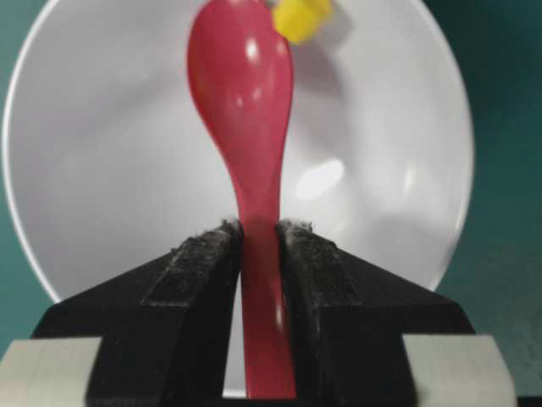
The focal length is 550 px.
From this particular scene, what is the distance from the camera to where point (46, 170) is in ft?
0.66

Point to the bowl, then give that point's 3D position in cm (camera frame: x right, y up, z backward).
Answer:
(102,170), at (-6.5, 1.6, -21.6)

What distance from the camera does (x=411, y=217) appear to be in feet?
0.61

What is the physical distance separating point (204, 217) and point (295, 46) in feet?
0.26

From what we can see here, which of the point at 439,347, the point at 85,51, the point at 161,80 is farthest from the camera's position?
the point at 161,80

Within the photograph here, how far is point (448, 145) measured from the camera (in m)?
0.17

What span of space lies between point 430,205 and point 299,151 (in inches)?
2.50

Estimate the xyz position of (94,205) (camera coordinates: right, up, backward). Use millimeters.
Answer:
(-67, 2, -213)

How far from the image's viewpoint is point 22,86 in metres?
0.18

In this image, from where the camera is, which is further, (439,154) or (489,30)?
(489,30)

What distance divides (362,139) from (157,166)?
0.08m

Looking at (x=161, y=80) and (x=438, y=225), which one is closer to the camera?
(x=438, y=225)

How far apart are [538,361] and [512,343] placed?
0.01 metres

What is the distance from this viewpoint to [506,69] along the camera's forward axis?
0.720 ft

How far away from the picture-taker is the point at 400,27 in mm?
173

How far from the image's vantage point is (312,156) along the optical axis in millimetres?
220

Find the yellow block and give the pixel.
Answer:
(301, 17)

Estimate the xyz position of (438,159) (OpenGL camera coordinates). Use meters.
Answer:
(0.054, 0.016, -0.174)

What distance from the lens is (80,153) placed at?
20.9 cm
